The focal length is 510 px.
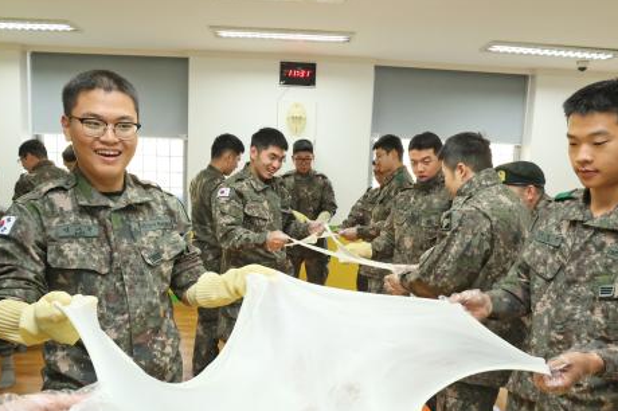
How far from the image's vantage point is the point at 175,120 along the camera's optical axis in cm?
636

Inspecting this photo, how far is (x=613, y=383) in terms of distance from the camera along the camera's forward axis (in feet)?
4.66

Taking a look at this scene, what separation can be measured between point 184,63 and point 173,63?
13cm

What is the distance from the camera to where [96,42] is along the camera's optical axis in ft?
19.5

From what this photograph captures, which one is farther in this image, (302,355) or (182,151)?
(182,151)

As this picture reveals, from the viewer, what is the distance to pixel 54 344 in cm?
144

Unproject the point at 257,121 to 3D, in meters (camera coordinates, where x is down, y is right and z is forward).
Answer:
(-1.02, -0.64, 6.34)

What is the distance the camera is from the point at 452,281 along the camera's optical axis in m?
2.43

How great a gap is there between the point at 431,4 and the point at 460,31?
2.79ft

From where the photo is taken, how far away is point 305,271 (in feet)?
17.3

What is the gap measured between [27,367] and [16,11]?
3.29m

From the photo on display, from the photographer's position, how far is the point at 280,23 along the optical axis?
5.00 m

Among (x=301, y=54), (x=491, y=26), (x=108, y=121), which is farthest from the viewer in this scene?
(x=301, y=54)

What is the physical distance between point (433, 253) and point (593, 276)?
1.00 metres

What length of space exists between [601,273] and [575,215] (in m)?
0.21

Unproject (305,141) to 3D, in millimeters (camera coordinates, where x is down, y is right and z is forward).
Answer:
(-706, -39, 5773)

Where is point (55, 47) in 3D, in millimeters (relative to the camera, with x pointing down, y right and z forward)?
(-1869, -3022, 6173)

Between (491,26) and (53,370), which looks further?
(491,26)

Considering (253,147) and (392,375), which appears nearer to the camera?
(392,375)

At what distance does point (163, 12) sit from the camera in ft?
15.6

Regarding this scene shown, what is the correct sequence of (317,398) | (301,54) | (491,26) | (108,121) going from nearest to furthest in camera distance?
(317,398)
(108,121)
(491,26)
(301,54)

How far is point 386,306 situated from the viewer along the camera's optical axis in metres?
1.52

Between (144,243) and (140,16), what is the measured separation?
3934mm
